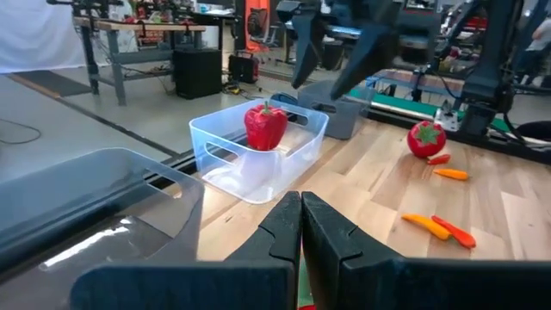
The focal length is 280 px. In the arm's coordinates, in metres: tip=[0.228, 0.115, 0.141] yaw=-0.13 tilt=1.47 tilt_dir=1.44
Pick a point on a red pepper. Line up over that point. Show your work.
Red pepper: pixel (264, 116)
Where the gripper would land: below the image
Offset right in the image ≈ -0.027 m
Offset up in the image ≈ 0.355 m
Image right, in the arm's axes = (cos(yaw), sin(yaw)) = (cos(-0.13), sin(-0.13)) = (0.992, -0.130)
Image up, in the arm's axes = (-sin(yaw), cos(yaw)) = (0.130, 0.992)
Move = offset right · image right + offset up · image up = -0.027 · (0.992, -0.130) + 0.355 · (0.130, 0.992) = (0.019, 0.356) m
Target = tip + move = (0.228, 0.115) + (0.019, 0.356) = (0.247, 0.471) m
Length of the move = √(0.019² + 0.356²) = 0.357 m
Lined up to begin with (within 0.02 m)? 0.357 ≥ 0.02, so no
